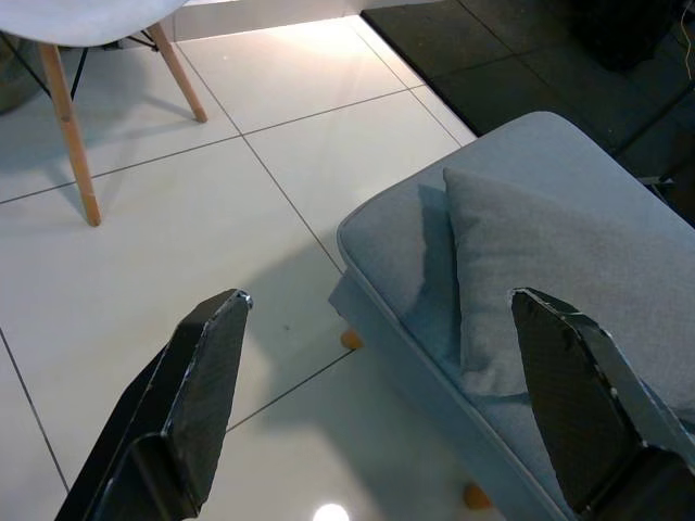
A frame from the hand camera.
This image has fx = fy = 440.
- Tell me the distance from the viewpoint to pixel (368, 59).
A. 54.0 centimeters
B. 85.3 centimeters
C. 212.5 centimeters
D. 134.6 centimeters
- D
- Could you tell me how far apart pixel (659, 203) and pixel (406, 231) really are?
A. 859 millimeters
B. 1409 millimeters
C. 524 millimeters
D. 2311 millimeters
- C
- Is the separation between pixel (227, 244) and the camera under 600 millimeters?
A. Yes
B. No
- B
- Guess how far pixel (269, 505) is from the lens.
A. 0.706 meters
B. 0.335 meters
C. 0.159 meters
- A
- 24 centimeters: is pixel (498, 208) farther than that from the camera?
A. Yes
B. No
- A
